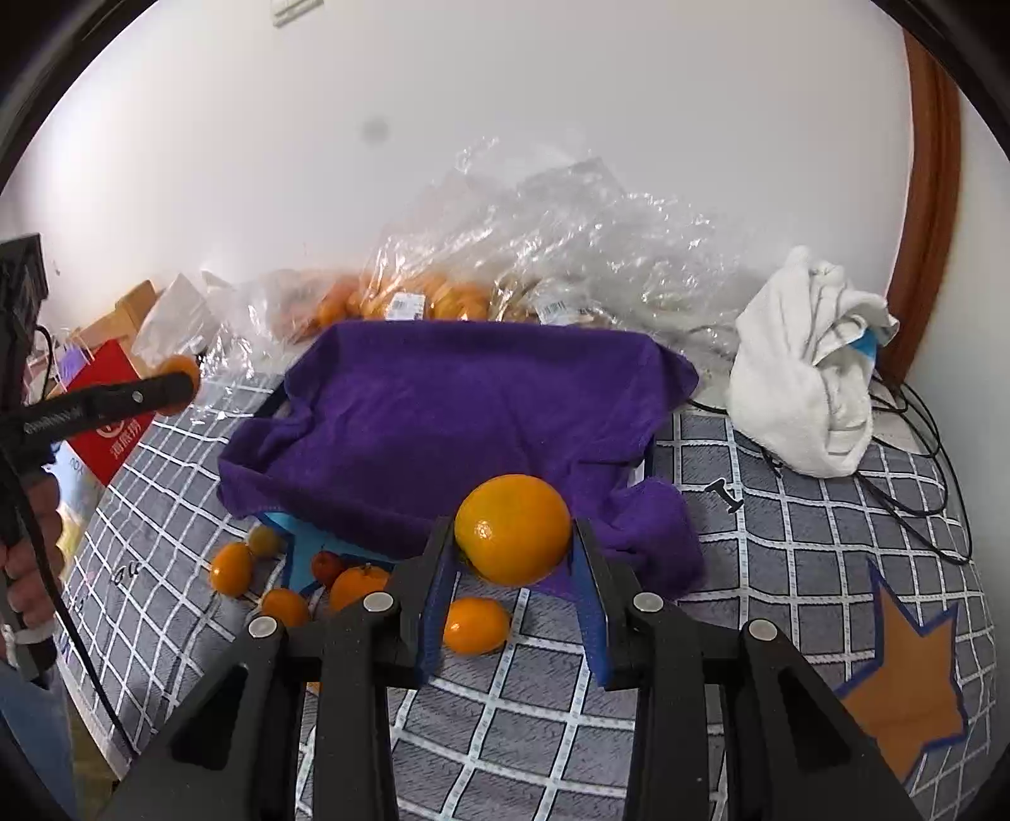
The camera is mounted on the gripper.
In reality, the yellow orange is 3.3 centimetres wide.
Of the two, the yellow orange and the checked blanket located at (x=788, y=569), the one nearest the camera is the yellow orange.
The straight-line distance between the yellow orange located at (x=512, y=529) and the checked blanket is 20.0 centimetres.
